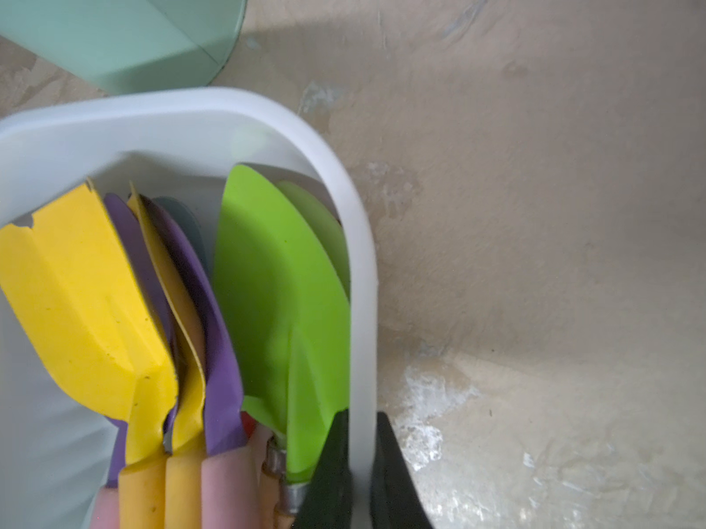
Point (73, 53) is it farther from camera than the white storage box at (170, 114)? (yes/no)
Yes.

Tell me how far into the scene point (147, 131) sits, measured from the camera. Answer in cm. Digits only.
9.7

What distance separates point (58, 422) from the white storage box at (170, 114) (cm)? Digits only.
14.8

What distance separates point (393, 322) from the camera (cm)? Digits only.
13.7

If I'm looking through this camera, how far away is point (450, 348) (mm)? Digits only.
132

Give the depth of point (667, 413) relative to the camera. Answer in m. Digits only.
0.113

